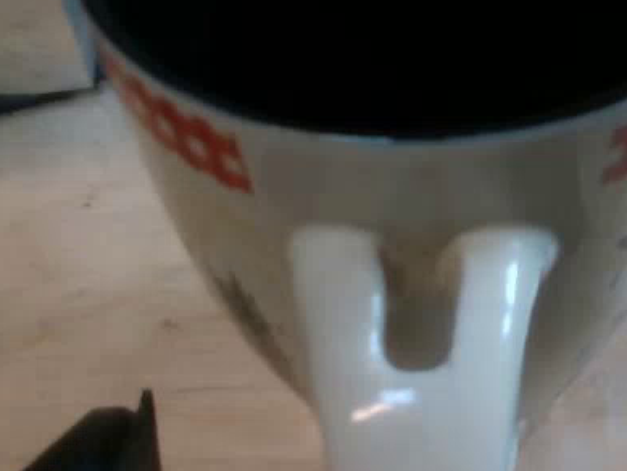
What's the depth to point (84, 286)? 21.9 cm.
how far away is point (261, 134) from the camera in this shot 9.7 cm.
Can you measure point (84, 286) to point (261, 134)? 13.1 cm.
